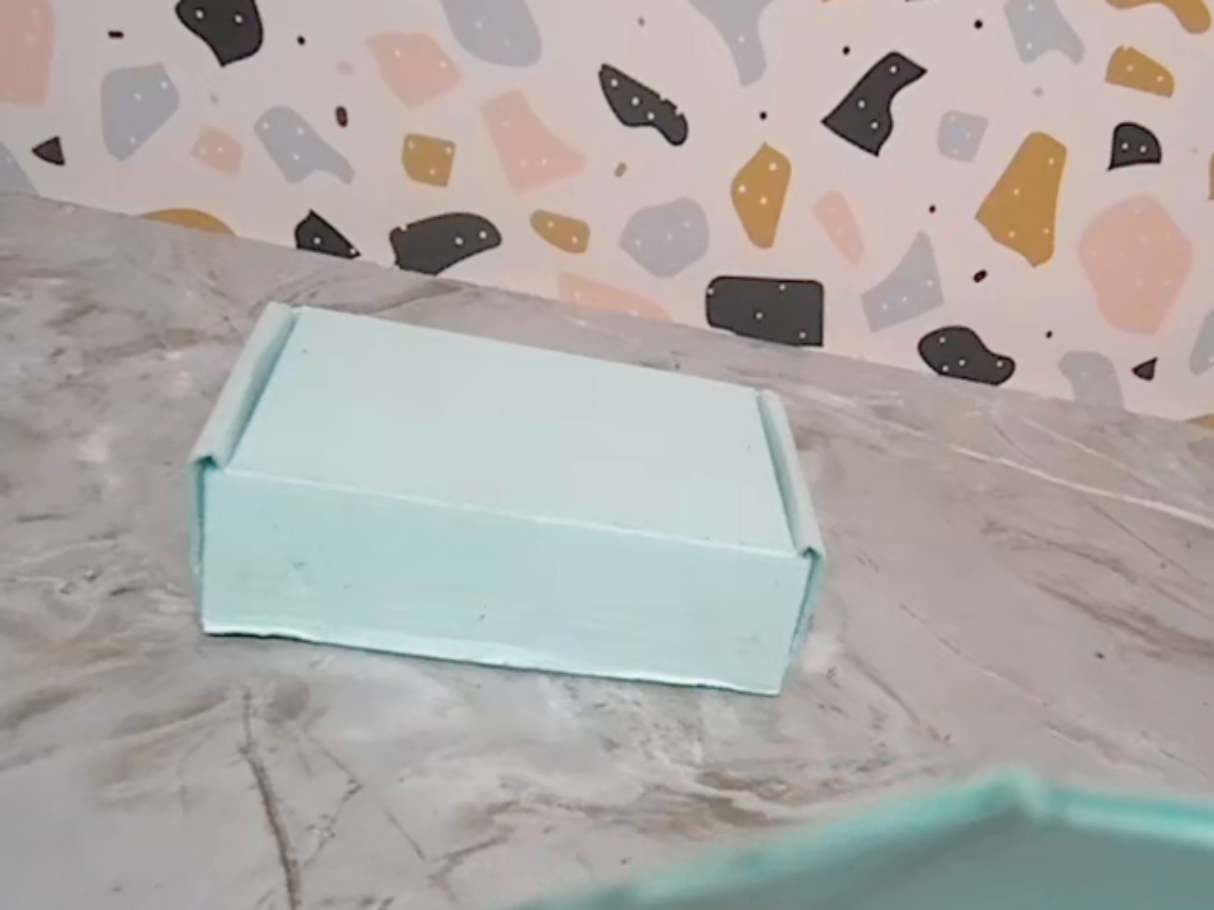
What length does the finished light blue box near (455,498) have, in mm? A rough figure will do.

153mm

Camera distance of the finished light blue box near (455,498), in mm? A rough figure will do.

310mm

